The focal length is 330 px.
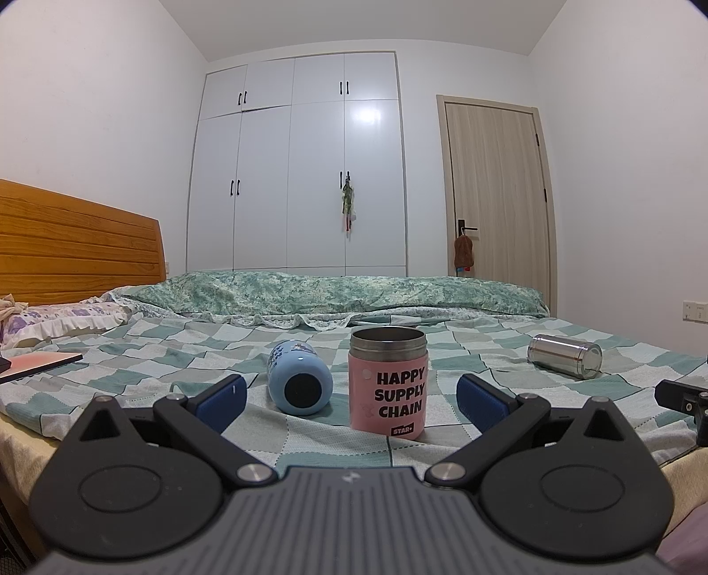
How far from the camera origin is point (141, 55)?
1.44 meters

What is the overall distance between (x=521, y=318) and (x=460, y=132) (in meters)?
1.83

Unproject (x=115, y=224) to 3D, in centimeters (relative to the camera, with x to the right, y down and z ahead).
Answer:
(-135.8, -39.0, 148.2)

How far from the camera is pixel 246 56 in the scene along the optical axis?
235.7 cm

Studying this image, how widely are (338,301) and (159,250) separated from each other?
151.8 cm

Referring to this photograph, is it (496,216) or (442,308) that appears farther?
(496,216)

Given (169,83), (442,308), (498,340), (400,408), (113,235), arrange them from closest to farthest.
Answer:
1. (400,408)
2. (498,340)
3. (442,308)
4. (113,235)
5. (169,83)

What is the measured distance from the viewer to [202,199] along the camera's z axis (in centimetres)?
242.7

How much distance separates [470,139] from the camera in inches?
90.34

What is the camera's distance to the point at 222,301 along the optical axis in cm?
122.7

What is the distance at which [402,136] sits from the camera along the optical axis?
2324 millimetres

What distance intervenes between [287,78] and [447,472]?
3010 millimetres

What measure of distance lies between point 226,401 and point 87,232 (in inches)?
69.05

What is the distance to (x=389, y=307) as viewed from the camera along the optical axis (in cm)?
114.1

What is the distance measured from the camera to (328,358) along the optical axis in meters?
0.68

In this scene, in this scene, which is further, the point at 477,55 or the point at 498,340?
the point at 477,55

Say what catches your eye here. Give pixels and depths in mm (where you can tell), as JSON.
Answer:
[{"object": "folded green quilt", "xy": [336, 294], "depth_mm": 1230}, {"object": "pink cup", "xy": [388, 384], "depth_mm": 300}, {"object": "steel cup", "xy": [567, 356], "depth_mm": 477}, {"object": "pillow", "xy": [57, 320]}, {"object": "light blue cup", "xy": [298, 377], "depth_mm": 387}, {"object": "bed", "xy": [155, 354], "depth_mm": 658}]

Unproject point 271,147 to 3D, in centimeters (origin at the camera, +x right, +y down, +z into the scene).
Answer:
(-66.2, -115.3, 237.8)
